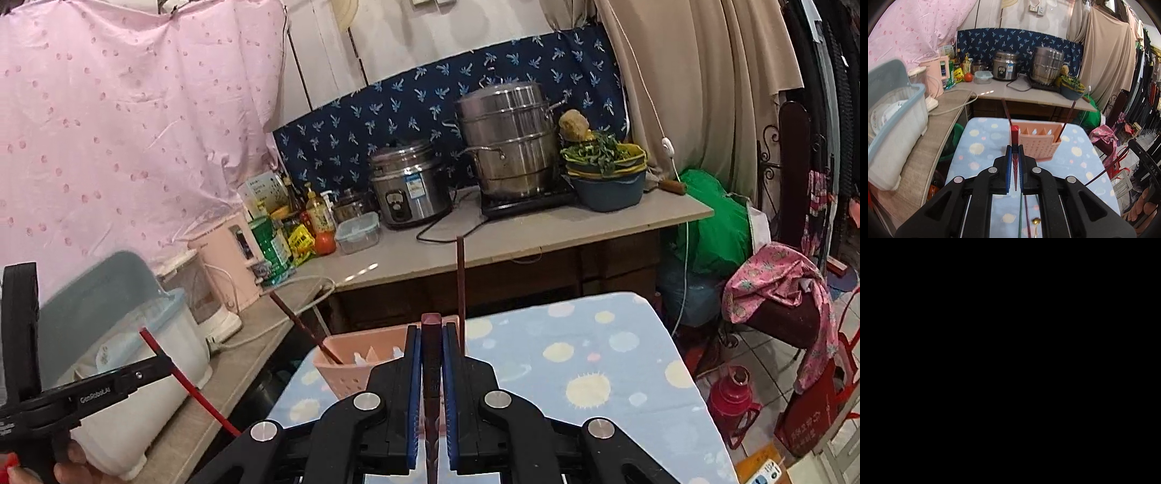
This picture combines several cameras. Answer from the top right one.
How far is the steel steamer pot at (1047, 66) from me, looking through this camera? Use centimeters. Approx. 81.6 cm.
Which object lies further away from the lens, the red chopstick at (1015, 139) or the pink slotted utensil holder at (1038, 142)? The pink slotted utensil holder.
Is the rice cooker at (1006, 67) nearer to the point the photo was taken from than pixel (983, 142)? No.
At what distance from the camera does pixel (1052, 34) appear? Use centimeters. Approx. 100.5 cm.
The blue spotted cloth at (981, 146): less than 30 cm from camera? No.
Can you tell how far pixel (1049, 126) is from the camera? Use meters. Approx. 0.392 m.
